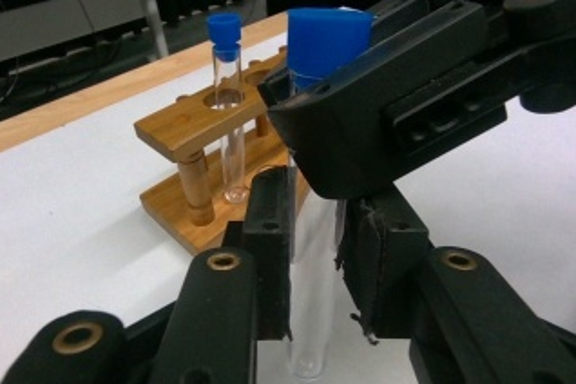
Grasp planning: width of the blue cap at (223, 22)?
0.6 in
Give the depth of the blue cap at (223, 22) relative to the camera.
7.4 in
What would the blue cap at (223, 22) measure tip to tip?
0.9 in
